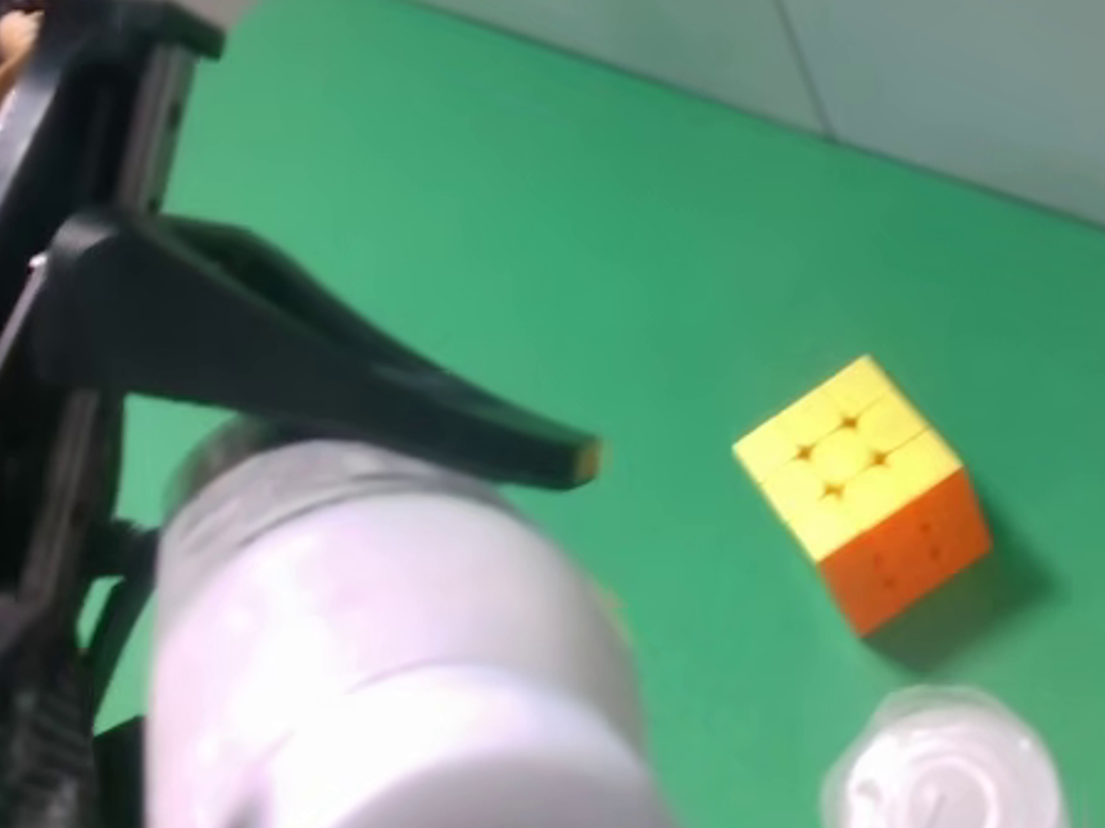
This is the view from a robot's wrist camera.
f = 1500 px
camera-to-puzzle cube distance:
45 cm.
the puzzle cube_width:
5 cm.
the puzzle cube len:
7 cm.
